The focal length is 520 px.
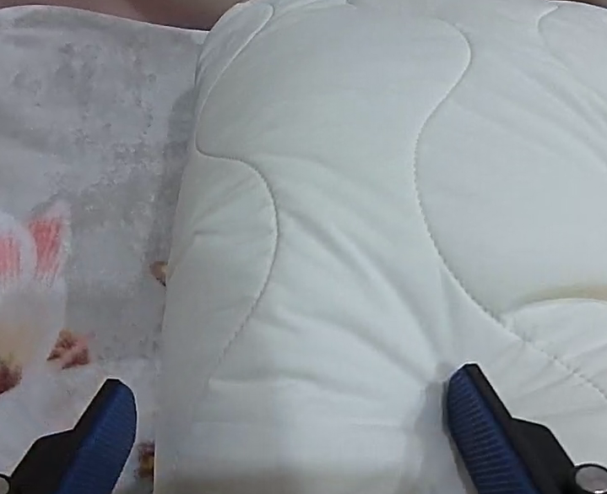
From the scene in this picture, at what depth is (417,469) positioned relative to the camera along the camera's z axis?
0.328 feet

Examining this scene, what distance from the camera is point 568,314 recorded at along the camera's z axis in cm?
12.5

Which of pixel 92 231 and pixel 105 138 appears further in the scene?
pixel 105 138

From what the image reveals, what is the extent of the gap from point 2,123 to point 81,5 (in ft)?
0.511

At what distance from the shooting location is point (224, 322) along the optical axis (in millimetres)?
121

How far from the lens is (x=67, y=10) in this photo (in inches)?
14.49

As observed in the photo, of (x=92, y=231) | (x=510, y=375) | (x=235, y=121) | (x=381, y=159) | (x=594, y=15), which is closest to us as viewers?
(x=510, y=375)

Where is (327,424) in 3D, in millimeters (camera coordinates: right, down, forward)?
(5, 37, 106)

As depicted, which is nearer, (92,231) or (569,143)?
(569,143)

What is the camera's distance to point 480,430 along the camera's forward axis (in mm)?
94

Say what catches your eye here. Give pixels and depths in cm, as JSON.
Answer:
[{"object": "cream quilted garment", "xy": [425, 218], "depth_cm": 13.1}]

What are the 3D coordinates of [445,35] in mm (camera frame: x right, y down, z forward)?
(52, -77, 175)

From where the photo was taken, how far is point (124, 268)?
24.9 cm

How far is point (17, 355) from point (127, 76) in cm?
23.7

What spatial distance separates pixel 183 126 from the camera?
33.8 cm

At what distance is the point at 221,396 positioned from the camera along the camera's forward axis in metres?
0.111

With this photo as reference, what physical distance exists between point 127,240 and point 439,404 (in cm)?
19.7

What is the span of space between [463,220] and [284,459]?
7.4cm
